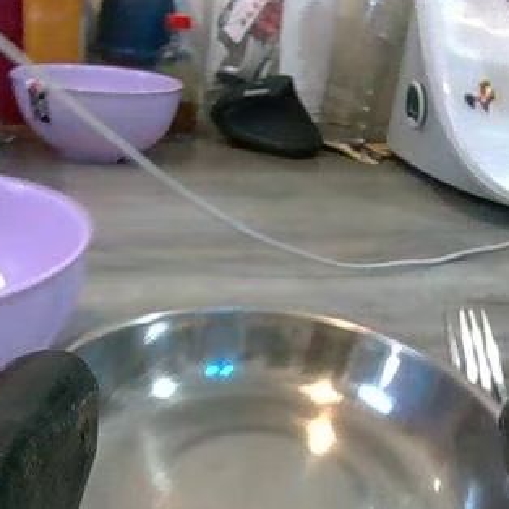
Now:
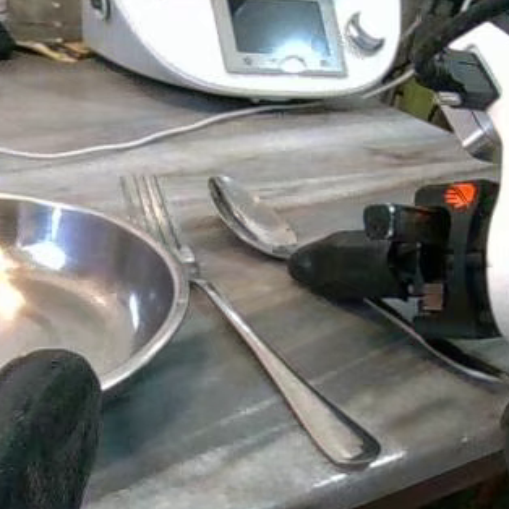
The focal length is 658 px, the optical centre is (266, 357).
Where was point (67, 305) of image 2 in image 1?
[383, 458]
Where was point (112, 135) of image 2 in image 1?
[416, 247]
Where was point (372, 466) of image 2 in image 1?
out of view
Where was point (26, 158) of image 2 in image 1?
[332, 264]
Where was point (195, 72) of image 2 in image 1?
out of view
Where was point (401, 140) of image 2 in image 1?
out of view
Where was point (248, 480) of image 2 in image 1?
out of view
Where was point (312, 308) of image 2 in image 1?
out of view
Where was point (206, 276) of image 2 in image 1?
out of view
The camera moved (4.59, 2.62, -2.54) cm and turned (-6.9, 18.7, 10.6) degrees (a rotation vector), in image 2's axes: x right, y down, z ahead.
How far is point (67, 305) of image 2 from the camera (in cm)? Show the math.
In image 1: (383, 458)
Lens distortion: small
Corrected for the turn = (383, 458) rotated by (6.9, -18.7, -10.6) degrees = (176, 374)
Shift in x = 176 − 67 = 109 px
Pixels from centre = 176 − 266 = -90 px
Depth = (focal length × move right − pixels from centre × move ahead) / shift = (658 × 4.59 − (-90) × (-2.54)) / 109 = (3020.22 − 228.6) / 109 = 2791.62 / 109 = 25.6 cm
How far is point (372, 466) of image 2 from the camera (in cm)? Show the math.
In image 1: out of view, so can't triangulate
Estimated depth ≈ 21.9 cm
